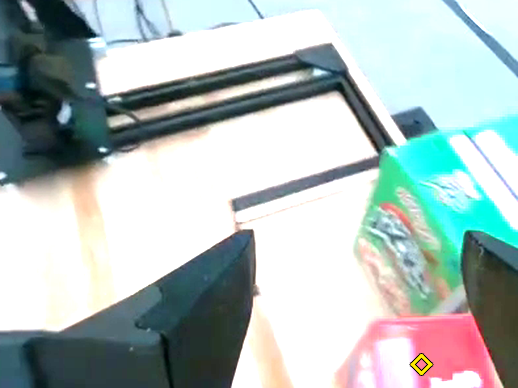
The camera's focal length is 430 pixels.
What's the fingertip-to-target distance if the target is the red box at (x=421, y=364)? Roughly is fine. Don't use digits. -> seventy-four millimetres
